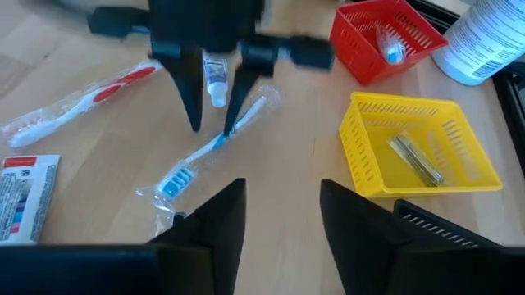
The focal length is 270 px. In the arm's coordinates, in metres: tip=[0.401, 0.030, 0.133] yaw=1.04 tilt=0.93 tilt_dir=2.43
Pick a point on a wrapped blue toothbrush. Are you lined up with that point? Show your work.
Wrapped blue toothbrush: at (202, 156)
Going straight down, the gripper lands at: (233, 252)
Gap right in the image ~ -0.037 m
Gap up in the image ~ 0.089 m
Image right, in the arm's axes = (cos(yaw), sin(yaw)) = (cos(1.04), sin(1.04)) = (0.506, 0.862)
Image up, in the arm's axes = (-sin(yaw), cos(yaw)) = (-0.862, 0.506)
Move = gap right * image right + gap up * image up = -0.037 * (0.506, 0.862) + 0.089 * (-0.862, 0.506) = (-0.095, 0.013) m
New position = tip + move = (0.401, 0.030) + (-0.095, 0.013) = (0.306, 0.043) m
Length of the move = sqrt((-0.095)**2 + 0.013**2) = 0.096 m
Lined up (within 0.02 m)? 0.096 >= 0.02, so no
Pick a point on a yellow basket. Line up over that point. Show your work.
Yellow basket: at (459, 177)
Going straight down, the gripper lands at: (233, 252)
Gap right in the image ~ 0.262 m
Gap up in the image ~ 0.092 m
Image right, in the arm's axes = (cos(yaw), sin(yaw)) = (cos(1.04), sin(1.04)) = (0.506, 0.862)
Image up, in the arm's axes = (-sin(yaw), cos(yaw)) = (-0.862, 0.506)
Move = gap right * image right + gap up * image up = 0.262 * (0.506, 0.862) + 0.092 * (-0.862, 0.506) = (0.053, 0.272) m
New position = tip + move = (0.401, 0.030) + (0.053, 0.272) = (0.454, 0.302) m
Length of the move = sqrt(0.053**2 + 0.272**2) = 0.277 m
Lined up before moving (within 0.02 m)? 0.277 >= 0.02, so no
